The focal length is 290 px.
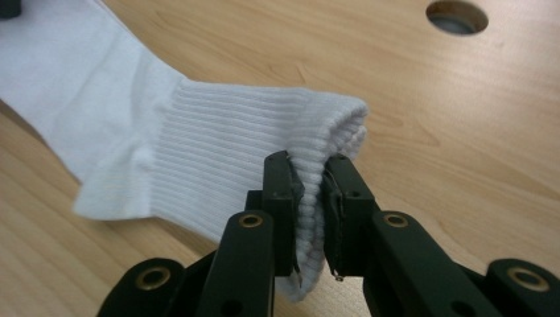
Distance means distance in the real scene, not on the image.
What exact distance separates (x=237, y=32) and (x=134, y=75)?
0.094 meters

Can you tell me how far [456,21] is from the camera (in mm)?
245

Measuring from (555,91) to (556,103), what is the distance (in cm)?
1.1

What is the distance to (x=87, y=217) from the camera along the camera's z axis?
155mm

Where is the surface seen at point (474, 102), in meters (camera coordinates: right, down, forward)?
(0.134, -0.038, 0.196)

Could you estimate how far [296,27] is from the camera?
0.237 metres

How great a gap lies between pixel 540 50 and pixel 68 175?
0.345 meters

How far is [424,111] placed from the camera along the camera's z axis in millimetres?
193

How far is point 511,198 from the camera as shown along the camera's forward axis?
16.3cm

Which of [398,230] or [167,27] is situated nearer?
[398,230]

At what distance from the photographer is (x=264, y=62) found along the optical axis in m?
0.219

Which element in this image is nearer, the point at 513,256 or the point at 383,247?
the point at 383,247

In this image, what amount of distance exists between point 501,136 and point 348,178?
6.26 inches

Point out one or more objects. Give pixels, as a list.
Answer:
- ribbed cuff (264, 144)

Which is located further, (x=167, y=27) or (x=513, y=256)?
(x=167, y=27)

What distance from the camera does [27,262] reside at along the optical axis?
0.154 metres

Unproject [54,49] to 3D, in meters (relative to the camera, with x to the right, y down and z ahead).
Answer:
(-0.152, -0.073, 0.192)

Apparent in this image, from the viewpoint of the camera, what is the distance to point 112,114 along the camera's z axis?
0.178 meters
